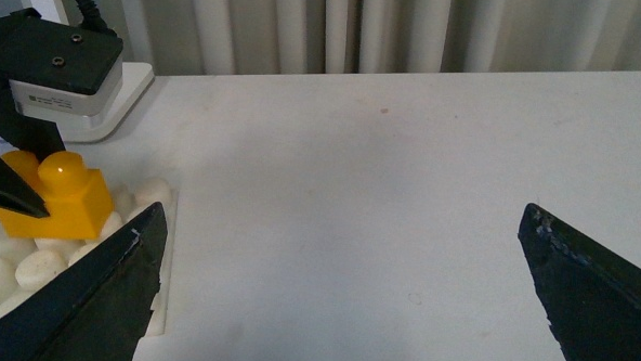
- Does the TCP fall short of the yellow block located at x=74, y=192 after 160 mm along its heading? Yes or no?
- No
- how much to nudge the hand left or right for the yellow block located at x=74, y=192
Measure in millimetres.
- 143 mm left, roughly.
